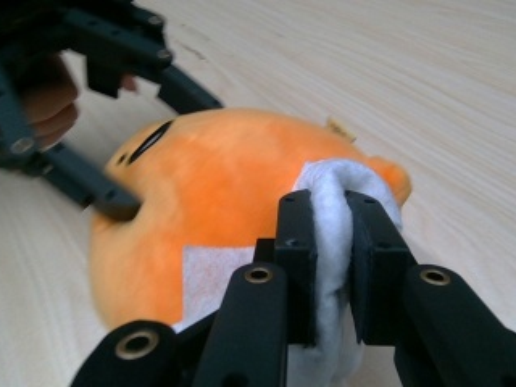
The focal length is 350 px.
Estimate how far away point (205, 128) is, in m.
0.14
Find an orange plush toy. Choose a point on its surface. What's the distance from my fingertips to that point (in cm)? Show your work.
Where the fingertips would meet: pixel (319, 213), depth ≈ 11.2 cm
Orange plush toy: pixel (210, 165), depth ≈ 12.9 cm
Forward = object depth - fingertip depth = 12.9 - 11.2 = 1.7 cm
Right of the fingertips ≈ -3.9 cm
Down from the fingertips ≈ -1.7 cm
Total distance = √(forward² + right² + down²) = √(1.7² + (-3.9)² + (-1.7)²) = 4.6 cm
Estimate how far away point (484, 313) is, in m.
0.06
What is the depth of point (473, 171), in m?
0.23
